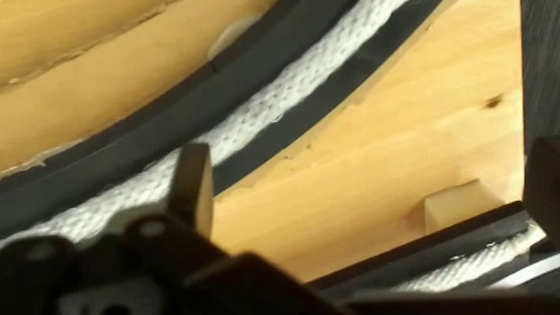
depth of the spot at (1, 177)
A rough figure will do. Reply in plain English.
12 in.

Compute the depth of the spot at (303, 226) in camera coordinates. A rough figure will do. Reply in plain English.
18 in, roughly.

The spot at (106, 125) is less than 5.2 in from camera, true? Return a boolean.
false

So how far away from us is the spot at (311, 21) in this picture? A rough figure will do. Reply in plain English.
12 in or so.

What's the distance from my viewpoint to the spot at (419, 146)? A rough figure will do. Reply in plain English.
18 in, roughly.

How far is it from the spot at (311, 21) over to the spot at (440, 238)? A rough figure will do. Reply in plain English.
Estimated: 9 in.

